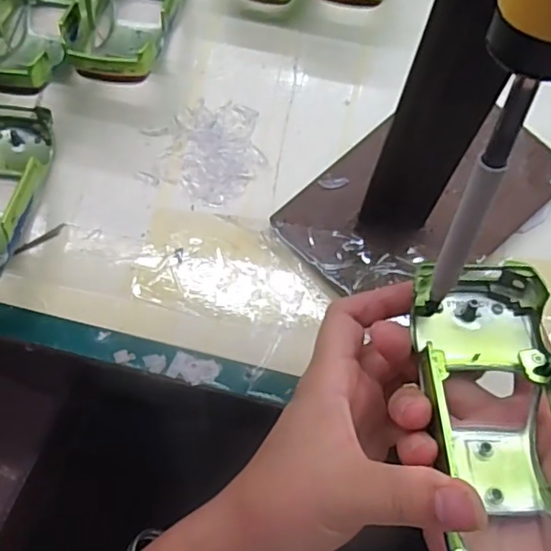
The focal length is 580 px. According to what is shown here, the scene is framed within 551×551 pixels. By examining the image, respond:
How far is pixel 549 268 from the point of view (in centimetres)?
34.1

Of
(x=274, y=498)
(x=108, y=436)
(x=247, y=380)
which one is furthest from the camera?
(x=108, y=436)

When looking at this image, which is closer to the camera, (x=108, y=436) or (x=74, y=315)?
(x=74, y=315)

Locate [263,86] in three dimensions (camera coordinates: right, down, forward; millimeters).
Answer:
(-9, -118, 379)

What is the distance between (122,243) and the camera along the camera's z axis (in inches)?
13.47

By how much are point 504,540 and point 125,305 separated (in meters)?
0.222

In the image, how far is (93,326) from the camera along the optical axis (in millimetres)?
325

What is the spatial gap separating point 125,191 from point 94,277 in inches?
2.23

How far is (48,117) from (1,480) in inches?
11.17

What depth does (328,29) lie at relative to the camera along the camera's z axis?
1.286ft

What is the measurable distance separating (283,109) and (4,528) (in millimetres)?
370

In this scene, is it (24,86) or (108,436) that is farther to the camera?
(108,436)

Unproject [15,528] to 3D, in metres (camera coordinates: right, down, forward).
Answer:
(-0.206, 0.201, 0.435)

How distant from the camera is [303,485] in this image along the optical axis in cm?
20.0

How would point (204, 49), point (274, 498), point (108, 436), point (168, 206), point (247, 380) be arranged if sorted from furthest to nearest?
point (108, 436) → point (204, 49) → point (168, 206) → point (247, 380) → point (274, 498)

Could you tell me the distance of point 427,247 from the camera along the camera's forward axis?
33.0 centimetres

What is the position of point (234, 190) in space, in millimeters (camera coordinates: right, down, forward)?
(-26, -49, 354)

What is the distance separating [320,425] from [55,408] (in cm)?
31.4

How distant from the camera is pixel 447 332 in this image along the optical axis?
0.240 meters

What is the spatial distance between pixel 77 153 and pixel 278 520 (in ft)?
0.847

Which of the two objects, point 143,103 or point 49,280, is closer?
point 49,280

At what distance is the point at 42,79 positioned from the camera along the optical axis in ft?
1.099

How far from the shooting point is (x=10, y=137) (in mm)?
361
